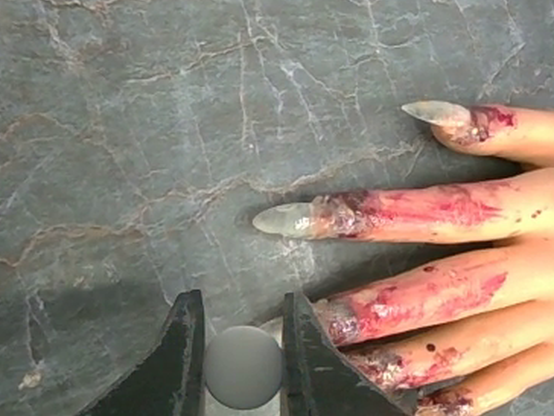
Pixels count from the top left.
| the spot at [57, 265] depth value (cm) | 15 |
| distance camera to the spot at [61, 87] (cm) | 15 |
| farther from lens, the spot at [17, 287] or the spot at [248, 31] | spot at [248, 31] |
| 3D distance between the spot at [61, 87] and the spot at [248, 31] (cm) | 6 |
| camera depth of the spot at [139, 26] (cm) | 16 |
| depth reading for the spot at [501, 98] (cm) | 24 |
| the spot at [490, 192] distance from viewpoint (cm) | 19 |
